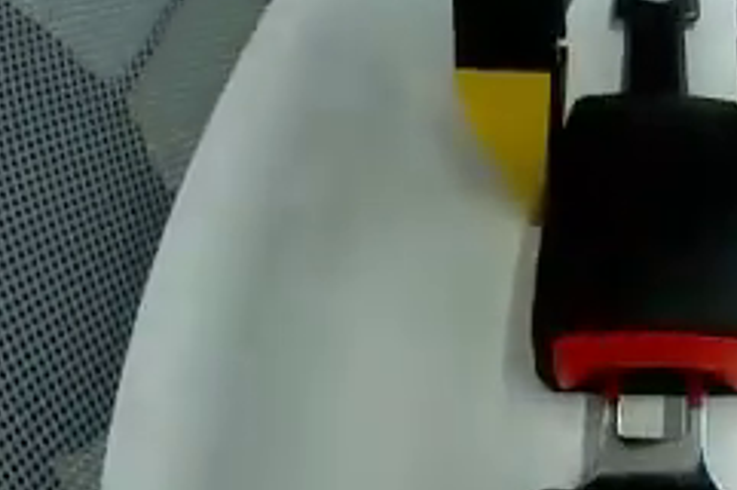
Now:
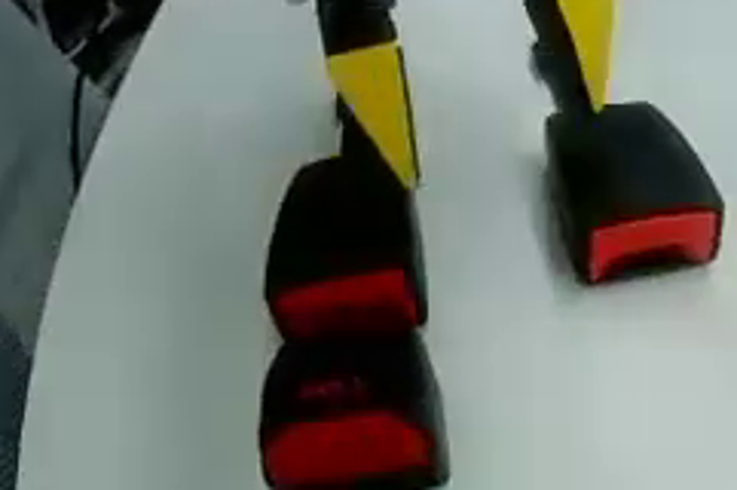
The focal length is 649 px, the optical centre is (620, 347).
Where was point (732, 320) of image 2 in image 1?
out of view
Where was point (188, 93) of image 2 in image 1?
out of view
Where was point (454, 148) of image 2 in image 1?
out of view
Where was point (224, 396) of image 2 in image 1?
[461, 400]
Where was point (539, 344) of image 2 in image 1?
out of view
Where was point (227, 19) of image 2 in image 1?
out of view
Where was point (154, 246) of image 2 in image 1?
[372, 128]
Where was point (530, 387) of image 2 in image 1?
out of view
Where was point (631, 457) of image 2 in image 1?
out of view
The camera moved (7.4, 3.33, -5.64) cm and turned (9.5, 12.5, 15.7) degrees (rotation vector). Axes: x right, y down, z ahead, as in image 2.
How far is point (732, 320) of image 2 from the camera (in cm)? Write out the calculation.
Same point in image 1: out of view, so can't triangulate
Depth: about 22.3 cm
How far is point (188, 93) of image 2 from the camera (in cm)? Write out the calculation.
Same point in image 1: out of view, so can't triangulate
Depth: about 28.6 cm
